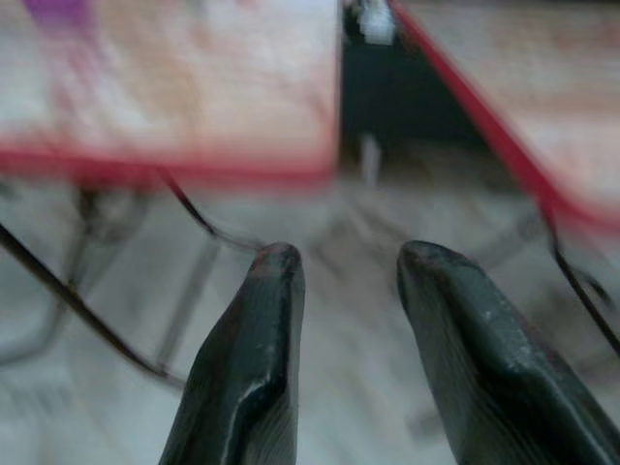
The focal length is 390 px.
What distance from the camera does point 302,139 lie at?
7.45 inches

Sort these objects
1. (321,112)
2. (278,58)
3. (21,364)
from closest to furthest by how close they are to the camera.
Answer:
(321,112), (278,58), (21,364)

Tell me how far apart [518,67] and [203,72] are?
26.4cm

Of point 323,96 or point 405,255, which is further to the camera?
point 323,96

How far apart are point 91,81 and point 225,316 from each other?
21.6cm

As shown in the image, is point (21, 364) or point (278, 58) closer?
point (278, 58)

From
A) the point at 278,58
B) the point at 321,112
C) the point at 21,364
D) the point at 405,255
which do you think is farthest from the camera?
the point at 21,364

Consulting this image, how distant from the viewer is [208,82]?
23.5 centimetres

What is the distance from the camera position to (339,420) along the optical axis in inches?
32.79

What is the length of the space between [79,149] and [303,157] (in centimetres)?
11.3

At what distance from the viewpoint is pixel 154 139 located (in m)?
0.19

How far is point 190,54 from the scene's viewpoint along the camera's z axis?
0.27m

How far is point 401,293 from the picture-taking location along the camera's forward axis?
0.330ft

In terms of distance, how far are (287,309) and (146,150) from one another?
15.7 centimetres

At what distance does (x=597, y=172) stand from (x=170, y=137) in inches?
8.61

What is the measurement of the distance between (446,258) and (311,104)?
0.16 m

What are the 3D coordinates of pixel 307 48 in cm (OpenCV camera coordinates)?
(-0.2, -13.0, 28.8)

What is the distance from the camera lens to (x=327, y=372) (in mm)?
912

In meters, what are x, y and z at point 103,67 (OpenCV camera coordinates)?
(-0.129, -0.099, 0.244)

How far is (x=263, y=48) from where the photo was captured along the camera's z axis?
28.4 cm

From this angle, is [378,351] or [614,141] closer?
[614,141]

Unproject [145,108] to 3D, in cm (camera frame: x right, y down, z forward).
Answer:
(-8.4, -6.0, 20.2)

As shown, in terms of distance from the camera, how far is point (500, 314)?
6.3cm
